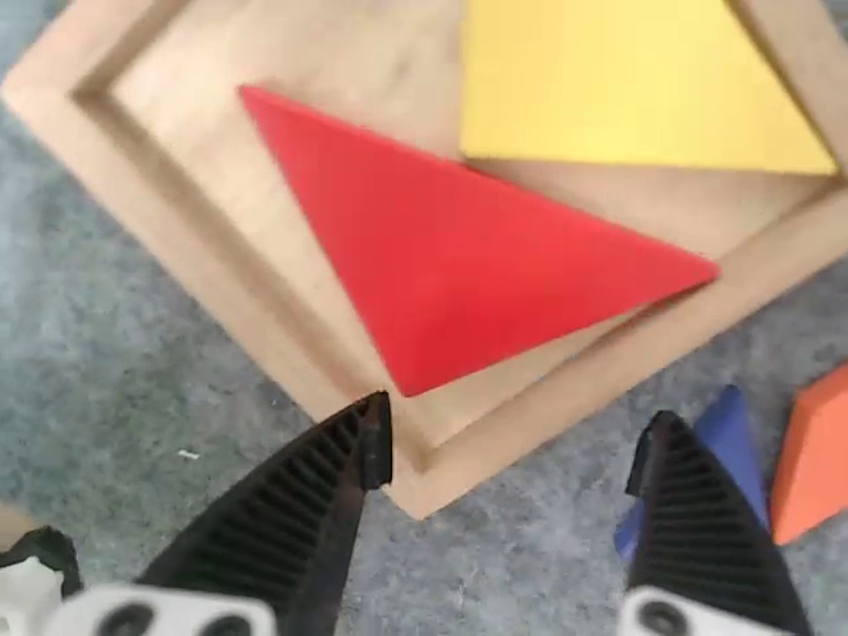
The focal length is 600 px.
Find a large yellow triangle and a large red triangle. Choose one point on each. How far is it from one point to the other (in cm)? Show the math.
Large yellow triangle: at (623, 80), depth ≈ 10.6 cm
Large red triangle: at (452, 252), depth ≈ 11.6 cm
Difference in the image plane ≈ 4.2 cm
Depth difference = 11.6 - 10.6 = 1.0 cm
Total distance = √(difference in the image plane² + depth difference²) = √(4.2² + 1.0²) = 4.3 cm
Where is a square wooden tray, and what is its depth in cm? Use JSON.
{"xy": [119, 147], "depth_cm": 11.4}
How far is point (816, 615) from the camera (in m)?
0.15
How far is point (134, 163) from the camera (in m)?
0.12
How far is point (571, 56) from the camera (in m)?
0.10
